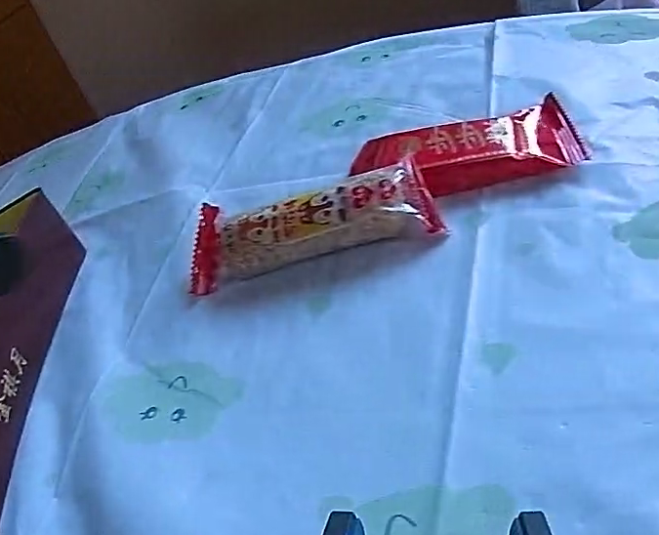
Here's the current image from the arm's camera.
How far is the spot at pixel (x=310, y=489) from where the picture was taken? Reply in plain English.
The camera sees the spot at pixel (x=310, y=489) at a depth of 18.9 cm.
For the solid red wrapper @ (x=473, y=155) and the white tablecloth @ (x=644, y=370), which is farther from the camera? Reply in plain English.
For the solid red wrapper @ (x=473, y=155) versus the white tablecloth @ (x=644, y=370), the deeper object is the solid red wrapper.
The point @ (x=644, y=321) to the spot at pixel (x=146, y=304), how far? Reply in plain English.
The straight-line distance between the point @ (x=644, y=321) and the spot at pixel (x=146, y=304) is 23.7 cm.
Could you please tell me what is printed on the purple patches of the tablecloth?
The patches are green, and some have simple faces.
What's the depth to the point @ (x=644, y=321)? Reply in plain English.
The estimated depth of the point @ (x=644, y=321) from the camera is 19.0 cm.
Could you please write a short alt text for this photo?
Two wrapped snack bars lie on a pale tablecloth with green patches and simple drawn faces.
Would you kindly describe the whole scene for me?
A table is covered with a pale, creased cloth decorated with green patches, some with little faces. Two packaged items rest near each other on it, one in a shiny red wrapper and the other in a clear wrapper with red ends. A dark item with pale writing is partly visible at the left, and two gripper tips show at the bottom edge.
